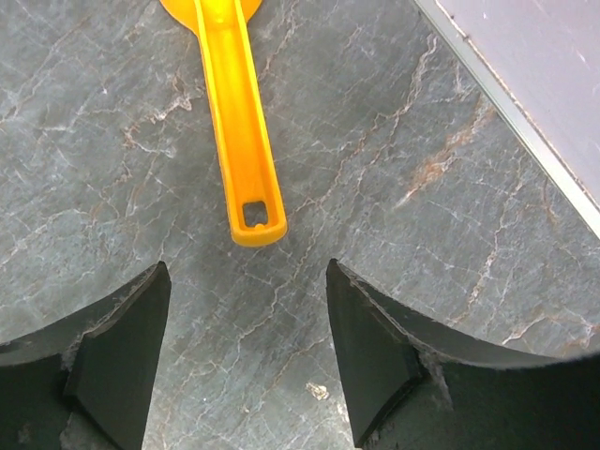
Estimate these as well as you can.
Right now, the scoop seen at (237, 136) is 61 mm from the gripper tips.
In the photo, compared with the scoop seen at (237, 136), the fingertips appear lower.
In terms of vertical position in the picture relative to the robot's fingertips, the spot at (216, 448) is further down.
